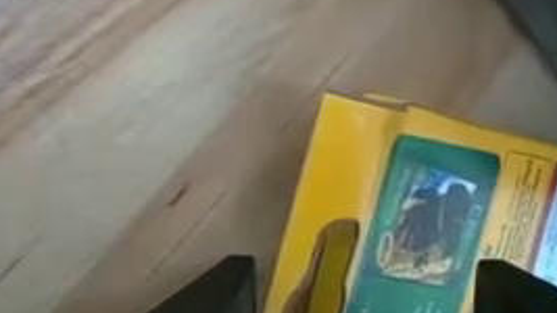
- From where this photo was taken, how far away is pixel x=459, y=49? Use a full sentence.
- The image puts pixel x=459, y=49 at a depth of 5.0 inches.
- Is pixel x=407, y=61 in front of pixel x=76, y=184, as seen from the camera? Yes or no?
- no
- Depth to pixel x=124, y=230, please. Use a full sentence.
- From the lens, pixel x=124, y=230 is about 3.8 inches away.
